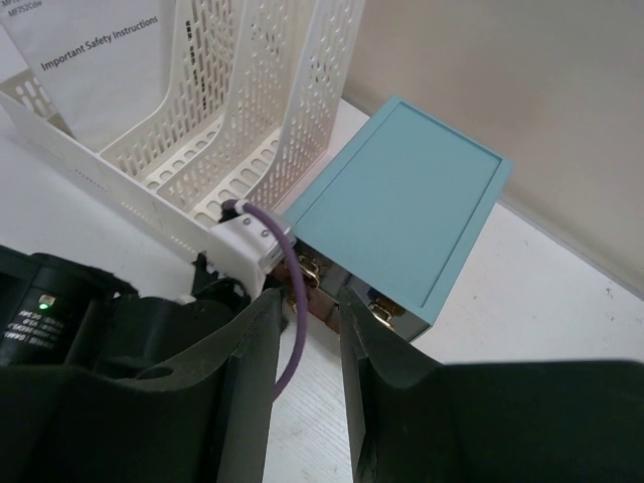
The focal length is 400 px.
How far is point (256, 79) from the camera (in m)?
0.468
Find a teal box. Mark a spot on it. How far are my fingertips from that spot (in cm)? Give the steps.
Where the fingertips would meet: pixel (310, 295), depth ~ 14.9 cm
Teal box: pixel (396, 210), depth ~ 38.6 cm
Forward = object depth - fingertip depth = 38.6 - 14.9 = 23.7 cm
Right of the fingertips ~ 7.6 cm
Down from the fingertips ~ -5.2 cm
Distance = sqrt(forward**2 + right**2 + down**2) = sqrt(23.7**2 + 7.6**2 + (-5.2)**2) = 25.4 cm
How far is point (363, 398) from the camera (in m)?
0.066
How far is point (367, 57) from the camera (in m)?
0.612
